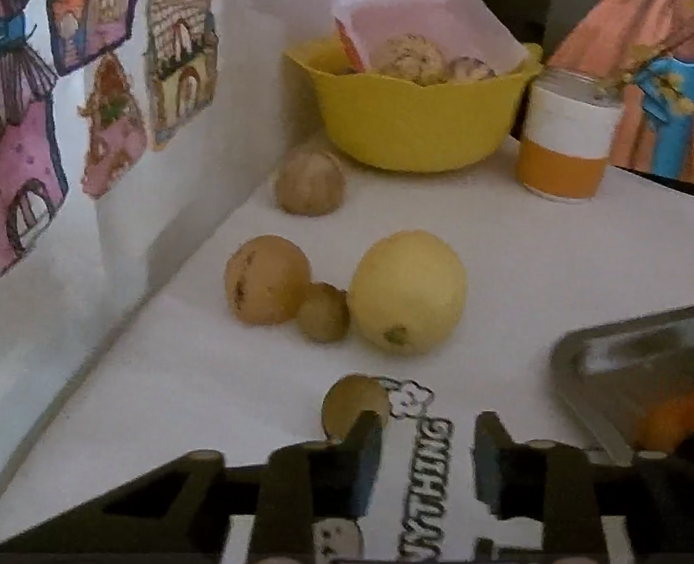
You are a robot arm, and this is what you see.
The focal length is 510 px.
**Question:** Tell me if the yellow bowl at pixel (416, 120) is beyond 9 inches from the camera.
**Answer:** Yes.

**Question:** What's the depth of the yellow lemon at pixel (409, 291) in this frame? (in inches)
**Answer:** 8.7 inches.

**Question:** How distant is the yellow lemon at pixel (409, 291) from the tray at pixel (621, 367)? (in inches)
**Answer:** 4.9 inches.

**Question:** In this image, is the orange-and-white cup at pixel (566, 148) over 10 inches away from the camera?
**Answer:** Yes.

